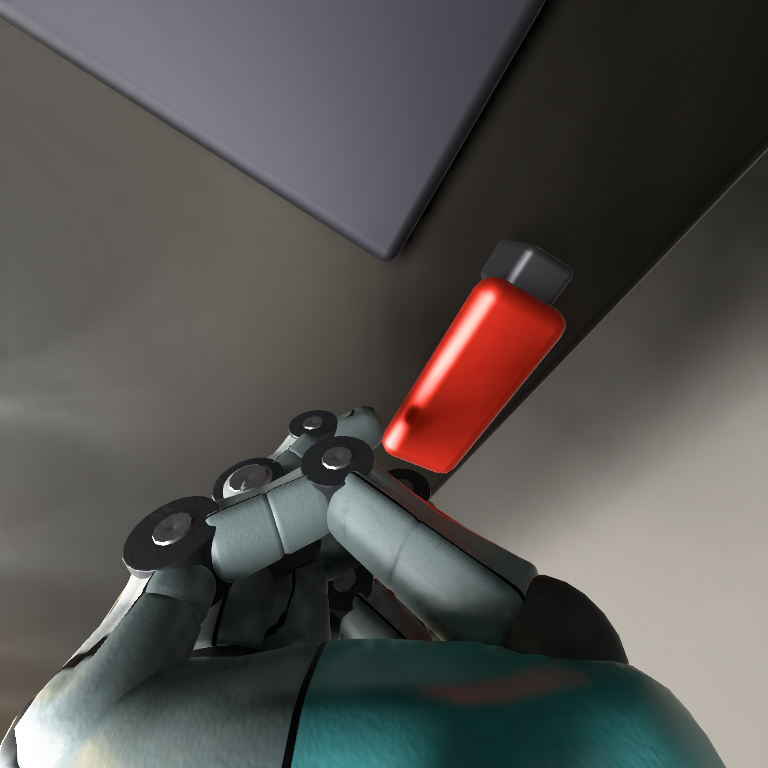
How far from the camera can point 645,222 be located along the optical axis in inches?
5.63

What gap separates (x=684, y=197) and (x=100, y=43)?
23.1cm

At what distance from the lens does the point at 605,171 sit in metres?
0.134

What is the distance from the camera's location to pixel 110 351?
0.568ft

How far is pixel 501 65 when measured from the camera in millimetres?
105

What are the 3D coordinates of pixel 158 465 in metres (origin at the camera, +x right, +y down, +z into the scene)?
(-0.156, 0.056, 0.214)

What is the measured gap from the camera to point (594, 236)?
0.146 meters

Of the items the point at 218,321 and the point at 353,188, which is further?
the point at 218,321

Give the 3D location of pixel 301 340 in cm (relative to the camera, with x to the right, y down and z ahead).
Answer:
(-4.5, -2.4, 17.0)

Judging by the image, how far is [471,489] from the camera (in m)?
0.595

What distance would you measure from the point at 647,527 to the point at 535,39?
1.346 feet

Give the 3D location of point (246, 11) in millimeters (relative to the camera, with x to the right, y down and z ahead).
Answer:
(-43, -118, 98)

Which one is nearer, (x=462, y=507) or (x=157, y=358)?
(x=157, y=358)

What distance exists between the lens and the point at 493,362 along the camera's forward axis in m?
0.109

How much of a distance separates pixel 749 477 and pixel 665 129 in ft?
1.042

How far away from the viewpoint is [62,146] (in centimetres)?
12.9

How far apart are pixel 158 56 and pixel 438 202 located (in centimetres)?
10.9

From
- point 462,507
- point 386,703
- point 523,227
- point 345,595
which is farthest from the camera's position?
point 462,507

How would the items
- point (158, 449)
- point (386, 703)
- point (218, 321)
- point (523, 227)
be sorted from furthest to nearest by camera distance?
point (158, 449)
point (218, 321)
point (523, 227)
point (386, 703)

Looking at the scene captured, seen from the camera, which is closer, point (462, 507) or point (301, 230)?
point (301, 230)

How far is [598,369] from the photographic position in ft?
1.533

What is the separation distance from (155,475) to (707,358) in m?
0.546

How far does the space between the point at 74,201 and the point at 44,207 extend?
1.5 centimetres
